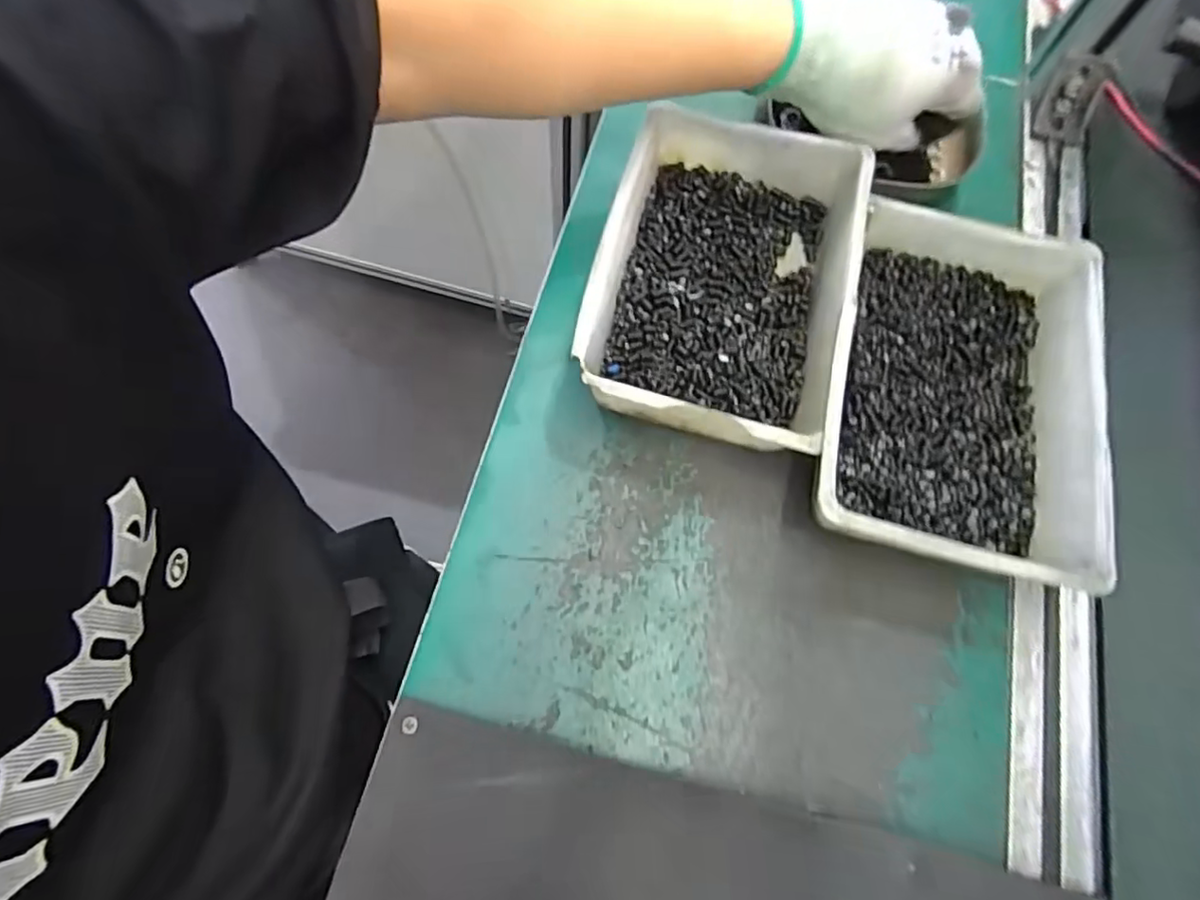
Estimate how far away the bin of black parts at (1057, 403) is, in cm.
33.9
